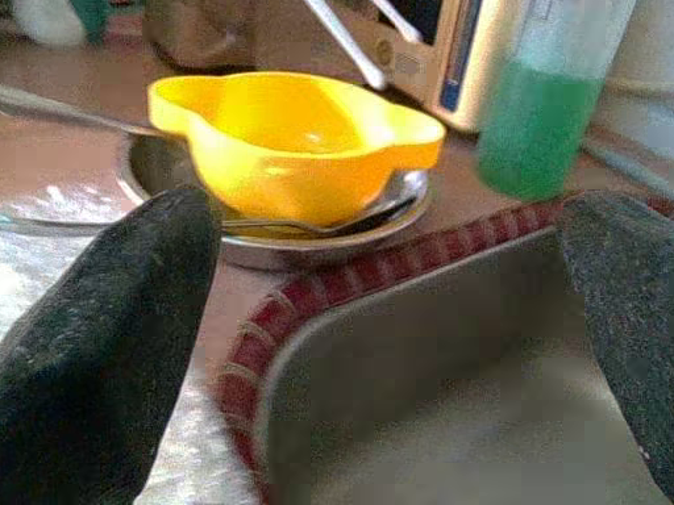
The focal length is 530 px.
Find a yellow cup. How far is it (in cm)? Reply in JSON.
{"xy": [287, 170], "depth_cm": 22.8}
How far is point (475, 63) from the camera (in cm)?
34.3
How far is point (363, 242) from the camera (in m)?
0.239
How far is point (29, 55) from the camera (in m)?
0.431
